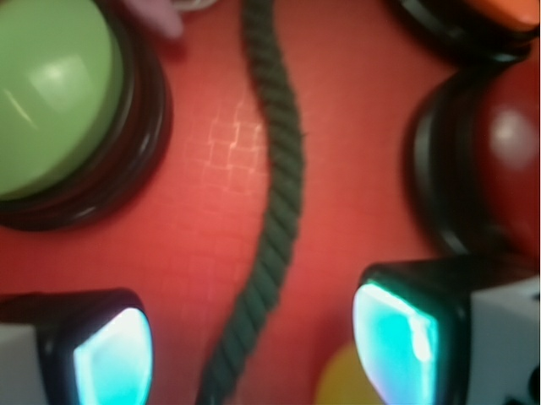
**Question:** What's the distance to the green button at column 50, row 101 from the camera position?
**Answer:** 3.0 inches

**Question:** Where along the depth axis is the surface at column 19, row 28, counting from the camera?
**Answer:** 3.0 inches

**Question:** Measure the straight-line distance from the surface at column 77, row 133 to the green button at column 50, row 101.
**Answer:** 0.5 inches

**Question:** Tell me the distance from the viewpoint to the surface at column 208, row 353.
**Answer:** 4.0 inches

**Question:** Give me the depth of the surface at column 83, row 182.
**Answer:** 3.4 inches

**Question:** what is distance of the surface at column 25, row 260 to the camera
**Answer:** 4.0 inches

